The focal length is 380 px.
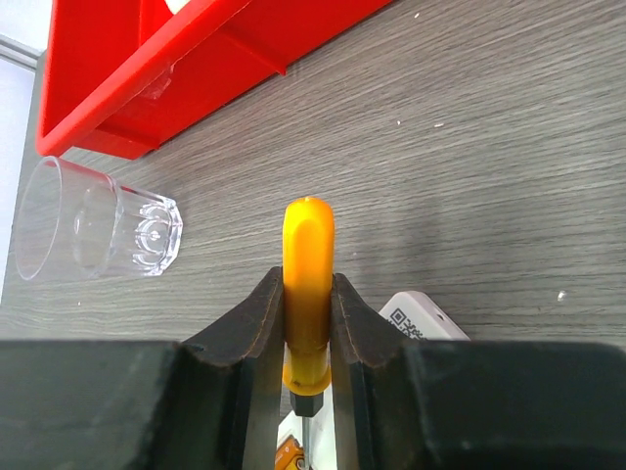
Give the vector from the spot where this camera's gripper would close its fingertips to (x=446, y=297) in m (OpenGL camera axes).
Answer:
(0.060, -0.009, -0.017)

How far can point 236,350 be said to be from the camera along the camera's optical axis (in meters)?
0.075

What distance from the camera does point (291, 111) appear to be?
24.2 cm

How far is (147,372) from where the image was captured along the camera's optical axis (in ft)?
0.106

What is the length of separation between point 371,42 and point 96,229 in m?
0.205

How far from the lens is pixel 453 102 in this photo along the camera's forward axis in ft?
0.579

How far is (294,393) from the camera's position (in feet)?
0.457

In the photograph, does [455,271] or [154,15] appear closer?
[455,271]

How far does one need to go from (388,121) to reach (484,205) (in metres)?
0.067

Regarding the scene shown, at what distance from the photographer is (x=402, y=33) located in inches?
7.85

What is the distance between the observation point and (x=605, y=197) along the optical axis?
5.34 inches

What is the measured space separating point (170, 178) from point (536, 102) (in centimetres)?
26.9

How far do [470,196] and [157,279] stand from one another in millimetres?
249

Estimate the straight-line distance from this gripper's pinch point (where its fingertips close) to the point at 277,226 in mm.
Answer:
91

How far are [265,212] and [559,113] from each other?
0.163 meters

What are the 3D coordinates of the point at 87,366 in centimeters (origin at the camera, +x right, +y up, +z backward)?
(-1.9, -1.1, -3.2)

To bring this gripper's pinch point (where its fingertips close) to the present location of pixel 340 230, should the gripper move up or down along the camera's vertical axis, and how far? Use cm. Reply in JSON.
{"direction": "up", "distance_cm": 2.0}

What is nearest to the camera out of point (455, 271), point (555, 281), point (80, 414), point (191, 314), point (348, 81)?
point (80, 414)

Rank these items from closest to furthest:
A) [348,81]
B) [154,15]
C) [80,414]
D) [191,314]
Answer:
[80,414], [348,81], [191,314], [154,15]

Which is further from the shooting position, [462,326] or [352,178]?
[352,178]

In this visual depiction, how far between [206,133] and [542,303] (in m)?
0.252

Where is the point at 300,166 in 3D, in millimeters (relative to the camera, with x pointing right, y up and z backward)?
(-8, 41, -231)

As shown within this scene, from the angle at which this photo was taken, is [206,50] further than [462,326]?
Yes

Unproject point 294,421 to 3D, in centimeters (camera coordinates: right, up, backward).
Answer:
(-0.9, -8.9, -18.1)

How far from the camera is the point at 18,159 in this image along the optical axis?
2.154ft

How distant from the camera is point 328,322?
12.2cm

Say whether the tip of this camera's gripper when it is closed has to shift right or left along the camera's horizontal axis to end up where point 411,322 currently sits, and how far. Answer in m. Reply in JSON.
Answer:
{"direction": "right", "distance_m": 0.044}
